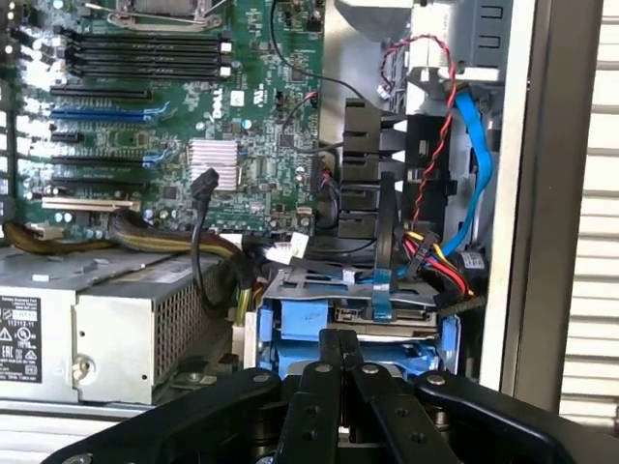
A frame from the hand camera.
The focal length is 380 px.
Query: What's the depth to the disk seen at column 324, row 320? Reply in plain English.
Result: It's 21.8 centimetres away.
Query: What's the depth to the spot at pixel column 142, row 61? Reply in plain English.
Result: It's 34.4 centimetres away.
Query: What's the depth to the spot at pixel column 515, row 97? Reply in plain English.
Result: It's 19.1 centimetres away.
